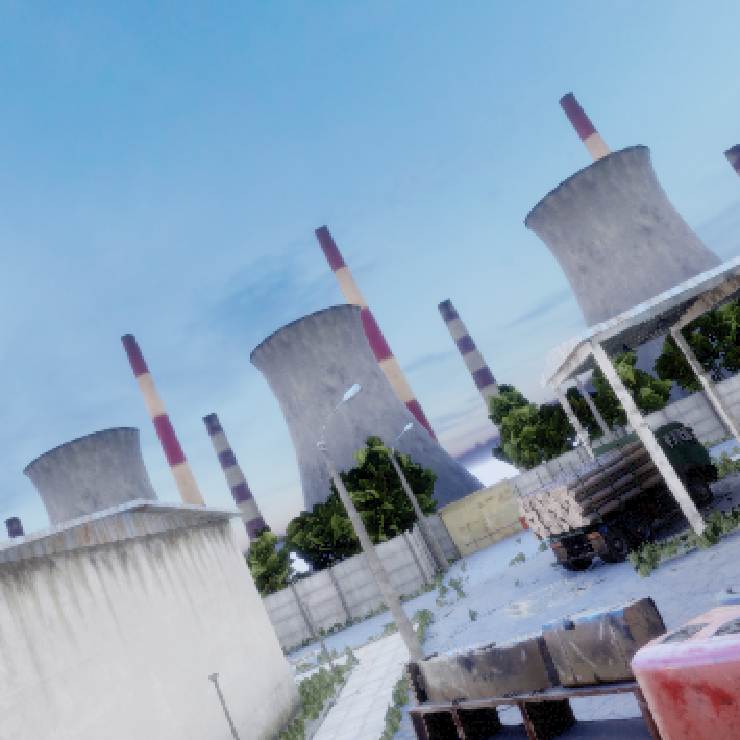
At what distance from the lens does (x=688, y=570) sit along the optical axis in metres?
21.6

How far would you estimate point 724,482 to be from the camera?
33.1m

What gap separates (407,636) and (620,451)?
11.5 metres

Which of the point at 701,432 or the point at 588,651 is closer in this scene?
the point at 588,651

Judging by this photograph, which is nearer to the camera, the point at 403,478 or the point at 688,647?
the point at 688,647

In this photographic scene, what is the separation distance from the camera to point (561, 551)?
2816 cm

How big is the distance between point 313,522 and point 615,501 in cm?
2563

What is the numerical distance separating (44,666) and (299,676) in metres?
21.2

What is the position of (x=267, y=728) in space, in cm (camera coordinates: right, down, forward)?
(-364, 1237, 2280)

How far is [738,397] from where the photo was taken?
163 ft

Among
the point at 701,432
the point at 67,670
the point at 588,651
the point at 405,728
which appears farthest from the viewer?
the point at 701,432

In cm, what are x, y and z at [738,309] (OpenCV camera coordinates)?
(2763, -460, 5339)

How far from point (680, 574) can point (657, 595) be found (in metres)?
1.60

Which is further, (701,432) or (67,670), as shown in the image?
(701,432)

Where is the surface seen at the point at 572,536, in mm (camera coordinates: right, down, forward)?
(7895, 6653, 27486)

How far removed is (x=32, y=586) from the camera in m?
15.0

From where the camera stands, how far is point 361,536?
83.2ft

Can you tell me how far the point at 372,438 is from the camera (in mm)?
57738

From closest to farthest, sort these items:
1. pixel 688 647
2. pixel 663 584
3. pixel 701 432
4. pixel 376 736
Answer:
pixel 688 647 → pixel 376 736 → pixel 663 584 → pixel 701 432

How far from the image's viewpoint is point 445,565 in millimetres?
46696

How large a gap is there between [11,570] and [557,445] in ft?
152

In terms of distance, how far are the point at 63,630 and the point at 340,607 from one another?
98.5 feet

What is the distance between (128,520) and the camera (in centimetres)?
2042
